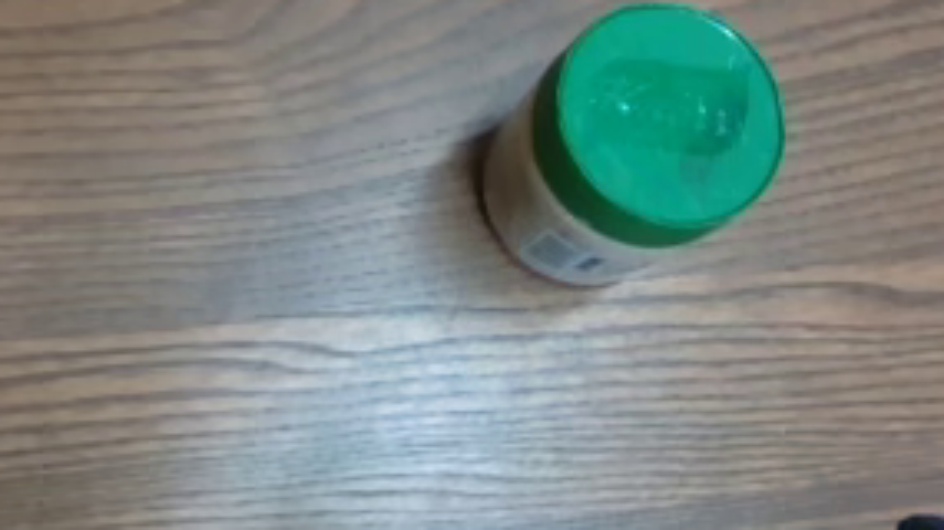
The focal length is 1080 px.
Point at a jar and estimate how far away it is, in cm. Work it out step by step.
Pixel: (644, 137)
Edge pixels: (551, 69), (712, 231)
Size in the image = √((712 - 551)² + (231 - 69)²) = 228 px
Real size ≈ 6.0 cm
Depth = focal length · real size / size in the image = 1080 · 6.0 / 228 = 28.4 cm
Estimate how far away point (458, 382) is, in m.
0.348
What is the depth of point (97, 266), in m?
0.343
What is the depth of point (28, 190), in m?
0.347
